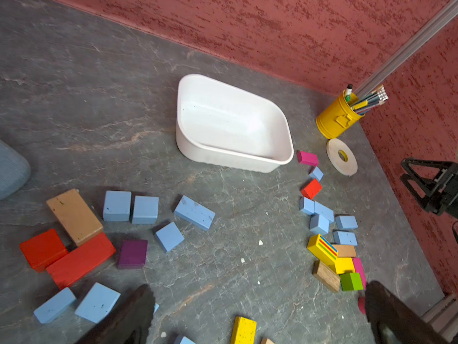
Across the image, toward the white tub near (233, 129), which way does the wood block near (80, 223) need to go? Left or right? Right.
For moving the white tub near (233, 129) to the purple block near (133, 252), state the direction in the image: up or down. Down.
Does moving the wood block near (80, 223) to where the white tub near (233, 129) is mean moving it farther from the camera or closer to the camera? Farther.
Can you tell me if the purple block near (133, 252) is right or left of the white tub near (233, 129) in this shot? Left.
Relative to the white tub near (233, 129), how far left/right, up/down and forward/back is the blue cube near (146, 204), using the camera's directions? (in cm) 10.0 cm left, then 13.1 cm down, then 18.6 cm back.
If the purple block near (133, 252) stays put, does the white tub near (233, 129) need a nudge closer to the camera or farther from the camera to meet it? Closer.
